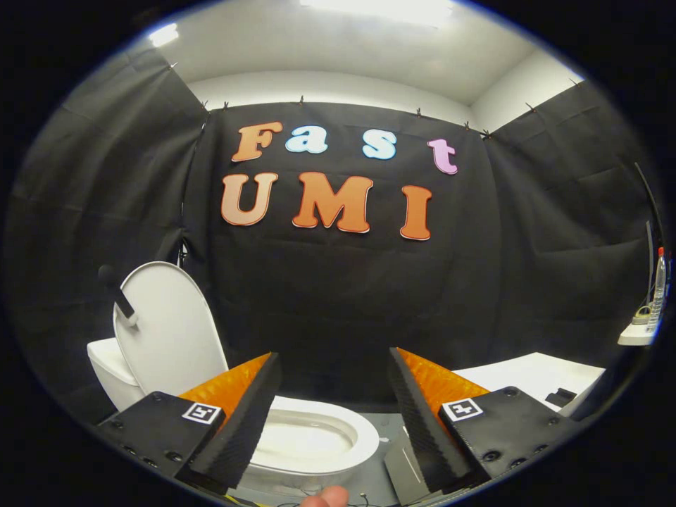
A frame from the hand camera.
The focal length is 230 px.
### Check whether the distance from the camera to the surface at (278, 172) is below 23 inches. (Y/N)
N

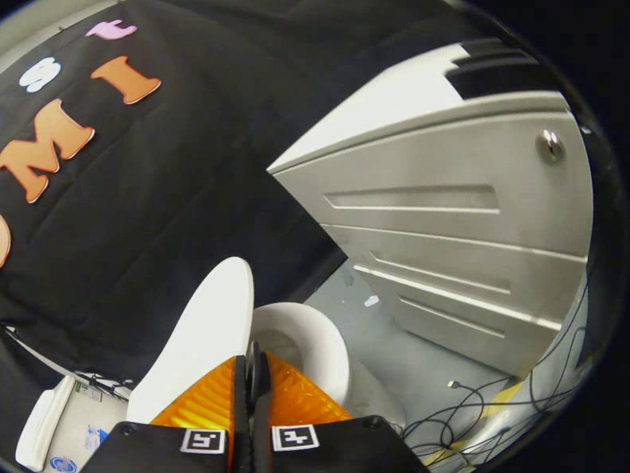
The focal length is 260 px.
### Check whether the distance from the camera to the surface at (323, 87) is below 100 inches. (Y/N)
Y

